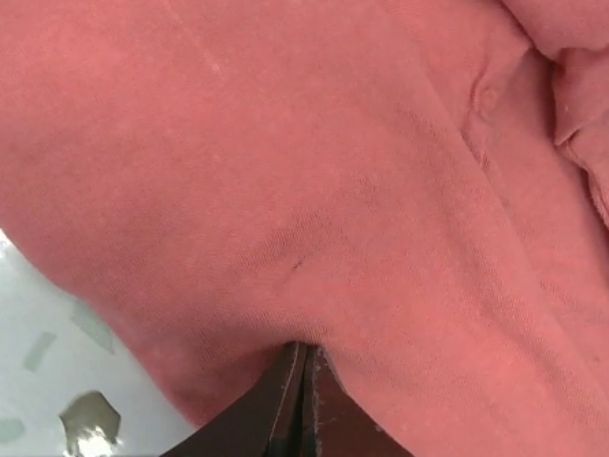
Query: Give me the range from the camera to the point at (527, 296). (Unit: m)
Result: about 0.161 m
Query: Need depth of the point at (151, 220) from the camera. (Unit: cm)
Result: about 13.0 cm
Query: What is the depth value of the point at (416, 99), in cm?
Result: about 14.3 cm
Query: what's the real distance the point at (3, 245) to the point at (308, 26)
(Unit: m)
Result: about 0.089 m
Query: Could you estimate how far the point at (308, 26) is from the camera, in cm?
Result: about 13.5 cm
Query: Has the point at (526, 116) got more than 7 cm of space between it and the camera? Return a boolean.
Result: true
